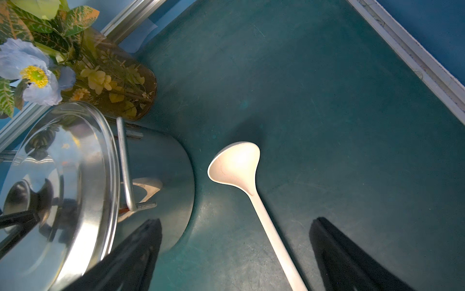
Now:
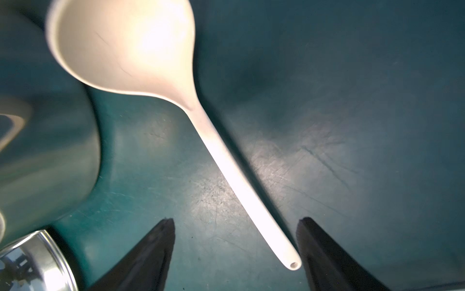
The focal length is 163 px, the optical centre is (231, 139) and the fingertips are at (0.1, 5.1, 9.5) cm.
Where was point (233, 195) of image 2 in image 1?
[273, 258]
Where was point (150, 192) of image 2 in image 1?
[215, 248]
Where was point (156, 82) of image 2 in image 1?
[238, 181]
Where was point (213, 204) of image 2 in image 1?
[258, 264]
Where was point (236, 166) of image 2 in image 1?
[277, 234]
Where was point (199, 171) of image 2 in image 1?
[251, 236]
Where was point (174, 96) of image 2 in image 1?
[244, 187]
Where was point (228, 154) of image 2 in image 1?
[272, 225]
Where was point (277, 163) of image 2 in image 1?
[303, 237]
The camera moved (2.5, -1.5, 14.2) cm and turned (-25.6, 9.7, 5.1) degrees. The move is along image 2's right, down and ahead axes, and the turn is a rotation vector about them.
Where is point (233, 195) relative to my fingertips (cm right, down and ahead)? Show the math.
Match in image 1: (273, 258)
Lens distortion: small, but non-square pixels can throw off triangulation
Depth by eye ≈ 17.8 cm
Right of the camera ≈ 0.2 cm
Down from the camera ≈ 5.7 cm
Offset = (right, down, depth) - fingertips = (0.2, 5.7, 17.8) - (0.1, 5.1, 9.5) = (0.1, 0.6, 8.3) cm
Between the fingers? no
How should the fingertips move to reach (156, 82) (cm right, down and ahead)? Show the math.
Match in image 1: (238, 181)
Lens distortion: small
With the camera's turn undone = (238, 181) rotated by (25.6, -9.7, -5.1) degrees = (210, 107)
Parallax in x = 210 - 156 = 54 px
Pixels from centre = 210 - 231 = -21 px
Depth = (focal length * move right - pixels from centre * move ahead) / parallax = (163 * 2.5 - (-21) * 14.2) / 54 = (407.5 - (-298.2)) / 54 = 705.7 / 54 = 13.1 cm
Right of the camera ≈ -6.1 cm
Down from the camera ≈ -4.3 cm
Offset = (right, down, depth) - fingertips = (-6.1, -4.3, 13.1) - (0.1, 5.1, 9.5) = (-6.2, -9.4, 3.6) cm
Between the fingers? no
